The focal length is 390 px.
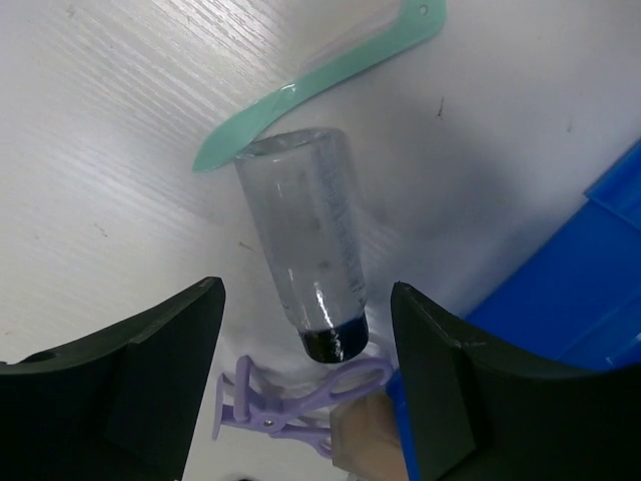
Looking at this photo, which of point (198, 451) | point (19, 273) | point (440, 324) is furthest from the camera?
point (198, 451)

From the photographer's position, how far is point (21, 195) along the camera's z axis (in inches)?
6.23

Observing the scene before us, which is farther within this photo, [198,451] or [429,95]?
[198,451]

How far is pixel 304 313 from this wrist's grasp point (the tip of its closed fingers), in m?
0.01

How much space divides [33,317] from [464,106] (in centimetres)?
21.3

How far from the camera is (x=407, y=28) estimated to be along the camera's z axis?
0.13m

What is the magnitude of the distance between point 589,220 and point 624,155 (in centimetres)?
2.9

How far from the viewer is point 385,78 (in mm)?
142

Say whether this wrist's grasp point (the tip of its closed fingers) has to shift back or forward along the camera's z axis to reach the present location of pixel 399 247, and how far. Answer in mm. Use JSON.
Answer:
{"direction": "forward", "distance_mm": 24}

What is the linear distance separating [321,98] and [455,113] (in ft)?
0.17

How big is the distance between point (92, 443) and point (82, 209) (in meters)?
0.12

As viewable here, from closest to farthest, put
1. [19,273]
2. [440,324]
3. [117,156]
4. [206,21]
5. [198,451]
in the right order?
[440,324], [206,21], [117,156], [19,273], [198,451]

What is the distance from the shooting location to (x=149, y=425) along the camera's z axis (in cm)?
8.7

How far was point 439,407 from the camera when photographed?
3.42 inches

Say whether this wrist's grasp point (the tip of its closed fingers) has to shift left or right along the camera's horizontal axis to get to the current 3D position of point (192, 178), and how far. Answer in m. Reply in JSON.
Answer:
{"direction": "left", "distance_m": 0.045}

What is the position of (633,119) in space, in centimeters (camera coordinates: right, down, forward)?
(12.1, -4.8, 15.1)

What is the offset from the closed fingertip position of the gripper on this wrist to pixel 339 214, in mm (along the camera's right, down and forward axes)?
(13, -27, -9)

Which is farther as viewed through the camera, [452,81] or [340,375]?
[340,375]

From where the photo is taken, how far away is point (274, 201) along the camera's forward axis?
133mm

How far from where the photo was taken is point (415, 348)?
109 mm

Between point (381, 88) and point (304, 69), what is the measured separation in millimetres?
28

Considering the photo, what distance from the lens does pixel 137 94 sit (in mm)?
142

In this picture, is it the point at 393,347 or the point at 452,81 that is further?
the point at 393,347

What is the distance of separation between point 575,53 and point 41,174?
8.14 inches

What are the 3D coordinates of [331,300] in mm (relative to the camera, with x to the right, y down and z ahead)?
(4, 21, 148)

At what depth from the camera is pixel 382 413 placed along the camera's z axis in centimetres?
19.8

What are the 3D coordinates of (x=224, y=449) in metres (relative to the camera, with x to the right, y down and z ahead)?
(-0.057, 0.122, 0.232)
